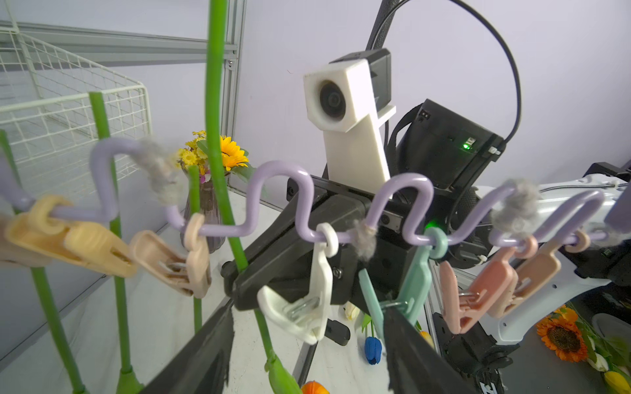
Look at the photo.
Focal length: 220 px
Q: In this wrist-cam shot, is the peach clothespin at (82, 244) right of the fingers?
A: No
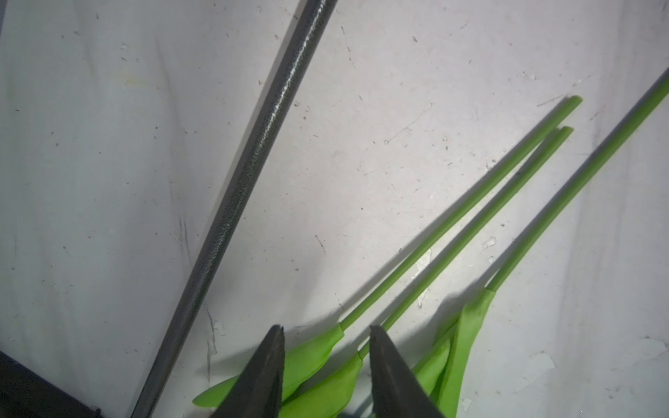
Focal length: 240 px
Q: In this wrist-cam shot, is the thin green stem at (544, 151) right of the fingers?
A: Yes
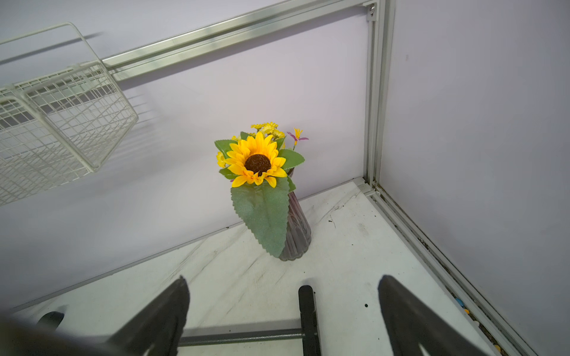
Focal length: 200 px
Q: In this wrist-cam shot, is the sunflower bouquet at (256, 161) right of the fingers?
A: No
